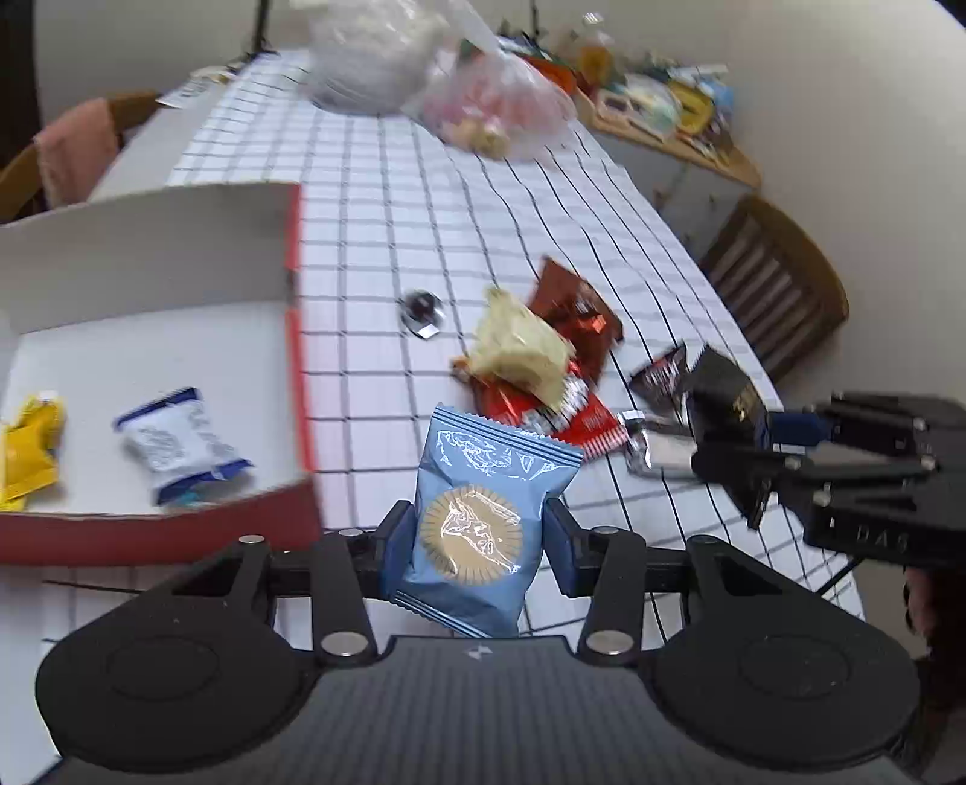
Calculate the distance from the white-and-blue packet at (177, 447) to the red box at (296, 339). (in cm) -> 10.6 cm
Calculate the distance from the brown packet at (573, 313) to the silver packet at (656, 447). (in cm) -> 12.2 cm
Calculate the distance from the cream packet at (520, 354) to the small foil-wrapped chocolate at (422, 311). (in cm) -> 11.6 cm
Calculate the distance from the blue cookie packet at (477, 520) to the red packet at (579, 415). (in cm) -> 18.6 cm
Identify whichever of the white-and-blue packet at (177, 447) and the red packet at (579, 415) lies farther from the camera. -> The red packet
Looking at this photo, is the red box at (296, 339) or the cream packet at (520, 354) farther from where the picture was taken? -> The cream packet
